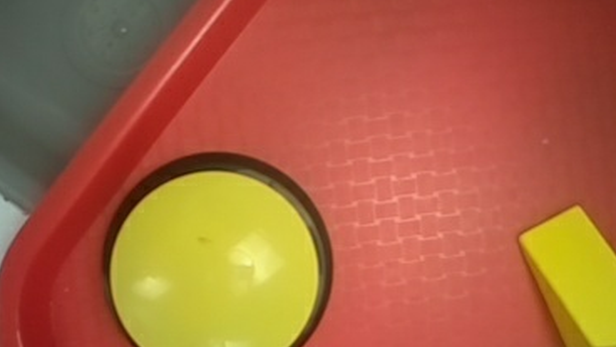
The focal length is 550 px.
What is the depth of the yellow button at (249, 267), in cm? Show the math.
Real size ≈ 7.5 cm
Endpoints: (104, 267), (330, 267)
Size in the image = 330 − 104 = 226 px
Distance = focal length × real size / size in the image = 550 × 7.5 / 226 = 18.3 cm
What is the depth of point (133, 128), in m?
0.20
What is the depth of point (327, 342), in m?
0.22
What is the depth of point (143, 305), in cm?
18.1
